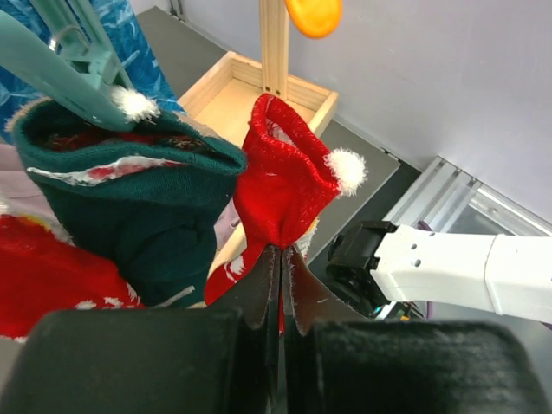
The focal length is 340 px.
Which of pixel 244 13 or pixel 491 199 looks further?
pixel 244 13

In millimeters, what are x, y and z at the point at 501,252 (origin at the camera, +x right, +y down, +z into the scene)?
(174, 35, 257)

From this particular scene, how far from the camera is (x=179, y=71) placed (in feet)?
2.31

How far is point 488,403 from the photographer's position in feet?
0.09

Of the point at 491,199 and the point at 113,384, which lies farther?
the point at 491,199

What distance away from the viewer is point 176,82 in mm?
686

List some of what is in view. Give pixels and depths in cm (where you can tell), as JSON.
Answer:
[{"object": "dark green sock", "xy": [128, 194]}, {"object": "red sock", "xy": [280, 190], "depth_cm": 13.6}]

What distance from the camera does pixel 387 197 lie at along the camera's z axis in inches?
22.41

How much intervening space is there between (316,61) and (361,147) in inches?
7.35

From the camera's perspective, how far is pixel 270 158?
133 millimetres

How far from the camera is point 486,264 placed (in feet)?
0.84

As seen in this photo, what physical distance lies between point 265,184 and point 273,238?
23 millimetres

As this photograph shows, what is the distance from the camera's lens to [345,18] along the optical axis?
0.54 m

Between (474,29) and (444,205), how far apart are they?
0.849 ft

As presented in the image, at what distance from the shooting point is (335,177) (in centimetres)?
12.6

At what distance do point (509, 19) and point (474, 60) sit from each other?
61 millimetres

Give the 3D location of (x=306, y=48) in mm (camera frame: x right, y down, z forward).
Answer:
(57, -300, 636)

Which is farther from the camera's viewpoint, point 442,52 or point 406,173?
point 406,173
